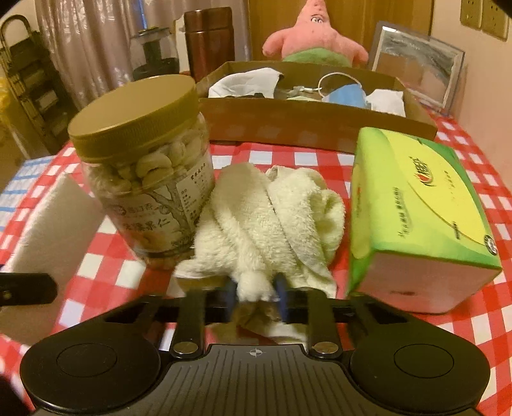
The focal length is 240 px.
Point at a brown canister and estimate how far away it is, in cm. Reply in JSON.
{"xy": [208, 28], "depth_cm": 35.1}
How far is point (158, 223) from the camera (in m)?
0.142
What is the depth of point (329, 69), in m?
0.339
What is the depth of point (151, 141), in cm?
11.0
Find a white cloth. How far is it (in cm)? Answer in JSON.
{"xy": [262, 80], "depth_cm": 29.3}
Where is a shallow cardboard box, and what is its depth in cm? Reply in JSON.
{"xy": [326, 126], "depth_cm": 23.9}
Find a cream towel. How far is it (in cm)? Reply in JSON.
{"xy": [262, 226], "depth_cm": 14.1}
